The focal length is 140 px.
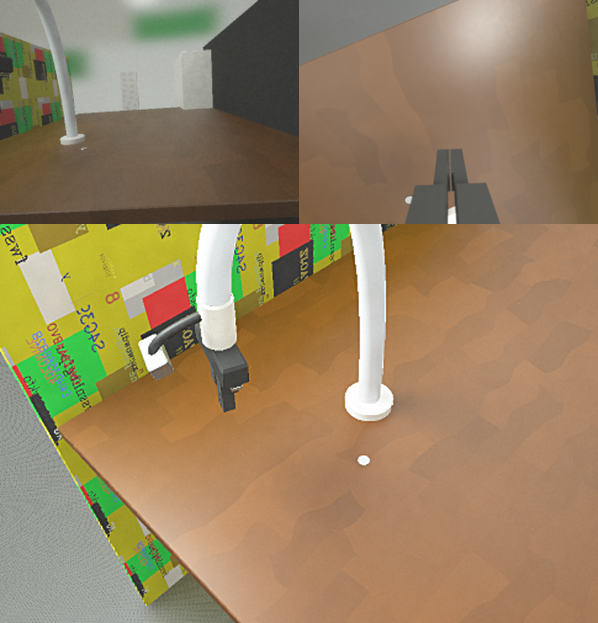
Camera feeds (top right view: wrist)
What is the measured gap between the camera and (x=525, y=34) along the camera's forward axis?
25.8 cm

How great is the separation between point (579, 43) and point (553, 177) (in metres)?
0.303

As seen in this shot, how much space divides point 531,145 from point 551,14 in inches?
10.24

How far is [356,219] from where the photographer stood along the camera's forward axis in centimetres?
34.1

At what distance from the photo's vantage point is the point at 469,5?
24.1 cm

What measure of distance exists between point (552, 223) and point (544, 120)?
0.309m

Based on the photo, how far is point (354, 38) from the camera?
1.020 metres

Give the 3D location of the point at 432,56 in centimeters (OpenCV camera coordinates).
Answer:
(-3.0, -10.1, 25.9)

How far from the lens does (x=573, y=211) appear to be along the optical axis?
37.5cm

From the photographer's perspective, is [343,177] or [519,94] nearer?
[519,94]

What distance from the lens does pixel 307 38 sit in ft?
3.295

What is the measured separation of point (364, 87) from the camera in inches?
10.46

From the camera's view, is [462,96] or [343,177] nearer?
[462,96]

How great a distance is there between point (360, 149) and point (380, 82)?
147mm

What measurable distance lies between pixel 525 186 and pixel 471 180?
0.138 meters

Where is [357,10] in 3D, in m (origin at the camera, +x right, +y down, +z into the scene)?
(-0.620, -0.693, 0.978)

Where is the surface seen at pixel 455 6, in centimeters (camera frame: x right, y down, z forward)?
(1.2, -17.9, 24.1)

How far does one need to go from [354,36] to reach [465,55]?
1.117 m

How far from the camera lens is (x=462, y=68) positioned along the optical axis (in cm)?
26.7

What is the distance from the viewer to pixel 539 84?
28.3 centimetres
